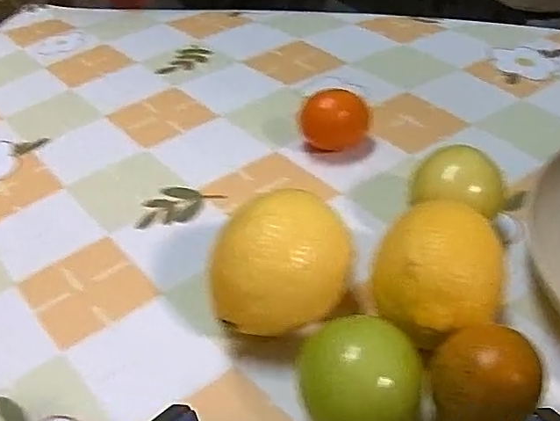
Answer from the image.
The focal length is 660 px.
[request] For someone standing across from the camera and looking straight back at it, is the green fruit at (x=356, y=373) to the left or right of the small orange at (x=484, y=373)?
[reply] right
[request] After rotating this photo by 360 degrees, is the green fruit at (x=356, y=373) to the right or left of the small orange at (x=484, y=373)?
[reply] left
